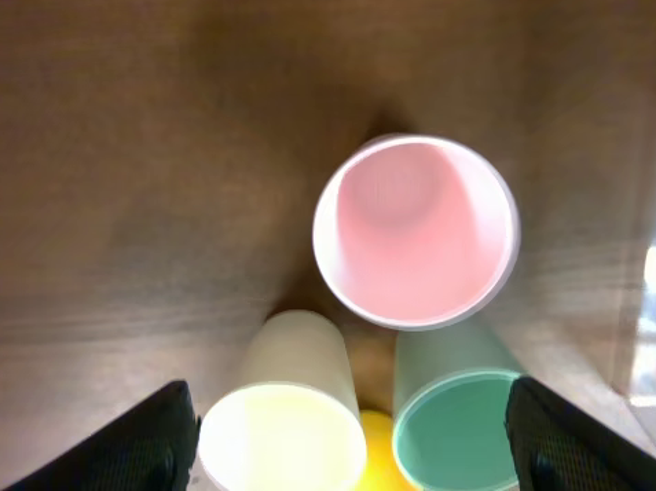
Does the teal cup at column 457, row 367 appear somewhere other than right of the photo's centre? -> no
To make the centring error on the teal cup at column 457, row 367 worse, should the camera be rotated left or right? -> left
